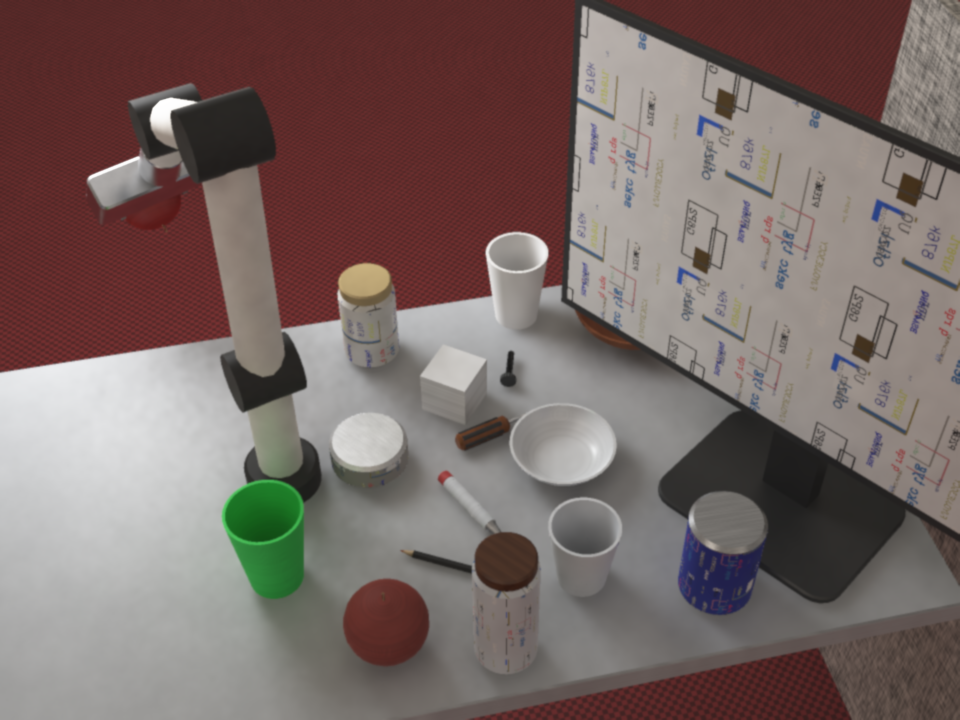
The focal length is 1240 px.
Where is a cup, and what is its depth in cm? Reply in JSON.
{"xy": [516, 286], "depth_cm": 144.9}
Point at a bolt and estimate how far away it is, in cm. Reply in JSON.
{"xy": [509, 376], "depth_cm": 143.1}
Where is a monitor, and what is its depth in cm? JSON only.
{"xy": [772, 286], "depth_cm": 114.8}
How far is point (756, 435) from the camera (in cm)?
137.4
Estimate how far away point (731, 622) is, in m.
1.218
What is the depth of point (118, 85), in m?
3.139
